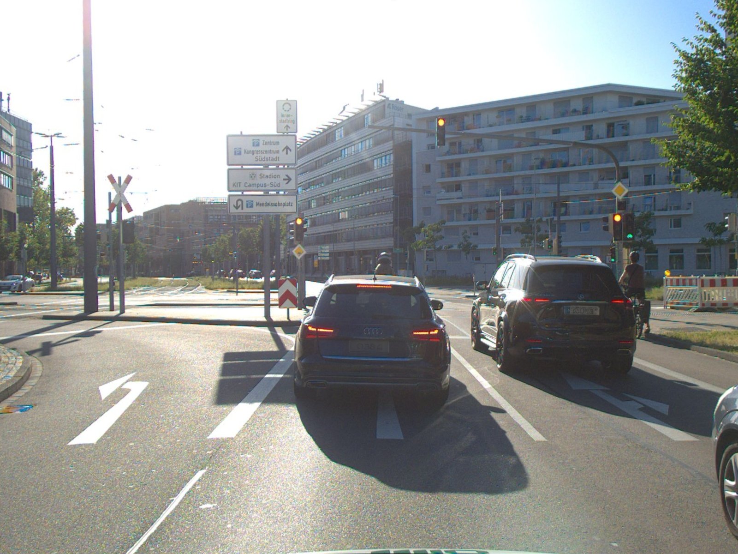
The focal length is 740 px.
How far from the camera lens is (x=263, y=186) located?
70.1 feet

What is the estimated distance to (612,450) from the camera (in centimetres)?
650

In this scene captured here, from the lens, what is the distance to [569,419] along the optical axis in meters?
7.88

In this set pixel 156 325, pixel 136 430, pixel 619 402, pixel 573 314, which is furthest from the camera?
pixel 156 325

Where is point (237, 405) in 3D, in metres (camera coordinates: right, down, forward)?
(-1.50, 1.39, 8.52)

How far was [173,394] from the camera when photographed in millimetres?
9484

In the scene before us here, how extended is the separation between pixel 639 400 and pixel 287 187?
14132 mm

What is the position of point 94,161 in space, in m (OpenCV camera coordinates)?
(-9.72, -3.90, 26.67)

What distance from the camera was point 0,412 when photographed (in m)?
8.89

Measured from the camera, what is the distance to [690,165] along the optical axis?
48.4ft

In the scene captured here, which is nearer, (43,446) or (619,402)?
(43,446)

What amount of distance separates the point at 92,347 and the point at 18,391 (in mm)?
5174

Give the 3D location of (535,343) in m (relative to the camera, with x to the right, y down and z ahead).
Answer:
(2.44, 0.92, 10.82)

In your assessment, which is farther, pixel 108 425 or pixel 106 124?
pixel 106 124

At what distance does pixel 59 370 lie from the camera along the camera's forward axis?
12.2 meters

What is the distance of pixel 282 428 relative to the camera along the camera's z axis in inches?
286

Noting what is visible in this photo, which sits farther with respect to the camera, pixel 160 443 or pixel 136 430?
pixel 136 430

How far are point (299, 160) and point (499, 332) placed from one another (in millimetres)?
11032

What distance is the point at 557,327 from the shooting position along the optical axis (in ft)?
35.3

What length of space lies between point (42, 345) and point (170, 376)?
253 inches

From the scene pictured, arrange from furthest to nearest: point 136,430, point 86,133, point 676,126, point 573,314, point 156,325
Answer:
point 86,133 > point 156,325 > point 676,126 > point 573,314 > point 136,430

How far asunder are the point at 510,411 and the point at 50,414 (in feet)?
16.8

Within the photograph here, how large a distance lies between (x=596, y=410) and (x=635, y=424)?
1.00 meters
